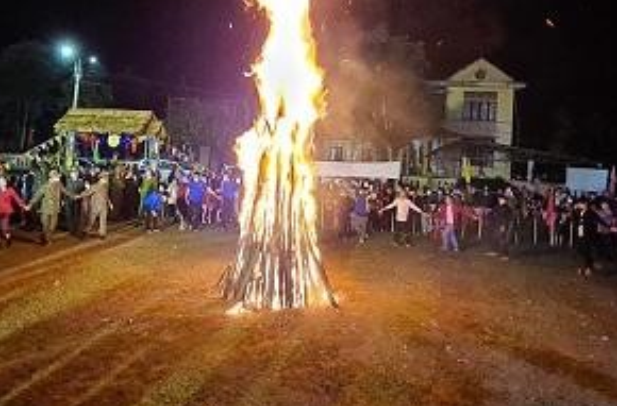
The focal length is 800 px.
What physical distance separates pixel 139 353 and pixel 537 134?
5310 cm

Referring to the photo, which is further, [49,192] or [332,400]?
[49,192]

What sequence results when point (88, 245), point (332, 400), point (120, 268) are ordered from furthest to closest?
point (88, 245), point (120, 268), point (332, 400)

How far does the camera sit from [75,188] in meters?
21.2

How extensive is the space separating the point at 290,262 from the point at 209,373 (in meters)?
3.78

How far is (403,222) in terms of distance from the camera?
851 inches

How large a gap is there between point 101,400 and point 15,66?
142 ft

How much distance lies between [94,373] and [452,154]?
4029 cm

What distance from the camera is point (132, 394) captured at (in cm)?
763

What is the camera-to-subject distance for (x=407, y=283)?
1493 cm

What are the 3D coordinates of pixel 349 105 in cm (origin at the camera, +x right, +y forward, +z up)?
(225, 4411, 539)

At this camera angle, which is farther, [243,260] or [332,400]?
[243,260]

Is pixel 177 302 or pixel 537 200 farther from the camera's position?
pixel 537 200

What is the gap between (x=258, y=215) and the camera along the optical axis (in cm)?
1218

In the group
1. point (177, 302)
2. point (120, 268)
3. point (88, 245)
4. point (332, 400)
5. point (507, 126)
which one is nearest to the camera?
point (332, 400)

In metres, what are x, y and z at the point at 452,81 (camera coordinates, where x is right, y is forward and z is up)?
(8.64, 48.86, 7.36)

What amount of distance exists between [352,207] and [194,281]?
10010 millimetres

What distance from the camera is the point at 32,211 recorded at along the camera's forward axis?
20355mm

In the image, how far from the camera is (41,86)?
153ft

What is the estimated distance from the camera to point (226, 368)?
28.4 ft

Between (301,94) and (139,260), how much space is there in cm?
604

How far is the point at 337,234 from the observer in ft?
77.6

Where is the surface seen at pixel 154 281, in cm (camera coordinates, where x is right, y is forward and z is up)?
(-269, 1387, -137)
